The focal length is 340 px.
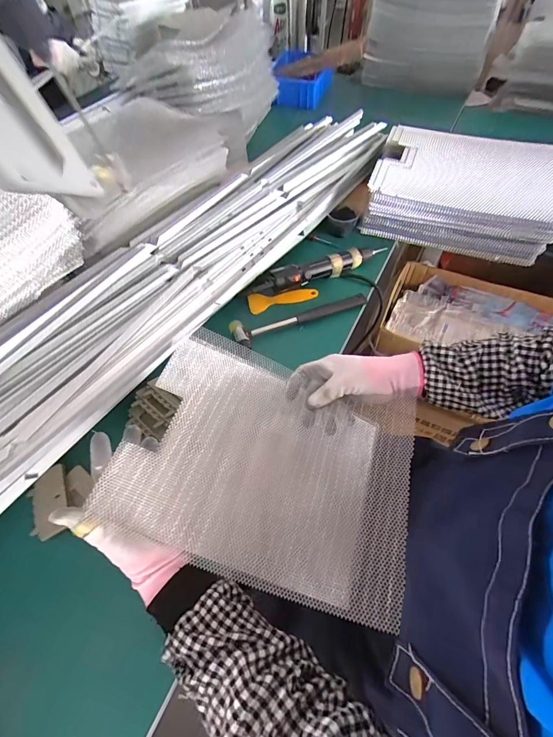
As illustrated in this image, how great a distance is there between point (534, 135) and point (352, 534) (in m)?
1.08

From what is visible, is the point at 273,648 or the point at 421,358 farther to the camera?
the point at 421,358

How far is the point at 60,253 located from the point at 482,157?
0.78m

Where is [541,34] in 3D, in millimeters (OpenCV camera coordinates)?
(585, -738, 743)

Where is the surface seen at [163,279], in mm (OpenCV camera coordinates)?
(-181, -143, 538)

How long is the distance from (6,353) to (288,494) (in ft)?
1.41

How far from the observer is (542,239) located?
0.59 meters

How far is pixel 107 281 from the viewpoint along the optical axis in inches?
21.25

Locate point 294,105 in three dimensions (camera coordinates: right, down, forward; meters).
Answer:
(0.050, -0.747, 0.955)

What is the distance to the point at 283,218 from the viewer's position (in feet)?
2.09

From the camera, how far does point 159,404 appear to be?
49.9 cm

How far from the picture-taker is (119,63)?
1285mm

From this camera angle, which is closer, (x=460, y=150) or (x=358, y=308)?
(x=358, y=308)

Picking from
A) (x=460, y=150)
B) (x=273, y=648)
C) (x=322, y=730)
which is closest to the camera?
(x=322, y=730)

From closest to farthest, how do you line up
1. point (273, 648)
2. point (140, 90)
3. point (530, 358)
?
point (273, 648)
point (530, 358)
point (140, 90)

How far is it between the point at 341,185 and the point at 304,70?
1.562 feet

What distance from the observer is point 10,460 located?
1.327 ft

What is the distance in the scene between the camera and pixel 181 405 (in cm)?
45.2

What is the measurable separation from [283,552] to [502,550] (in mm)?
255

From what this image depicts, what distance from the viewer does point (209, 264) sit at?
1.856ft

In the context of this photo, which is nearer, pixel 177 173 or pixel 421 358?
pixel 421 358

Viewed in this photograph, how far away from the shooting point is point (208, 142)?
641 mm

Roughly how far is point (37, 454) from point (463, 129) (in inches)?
47.80
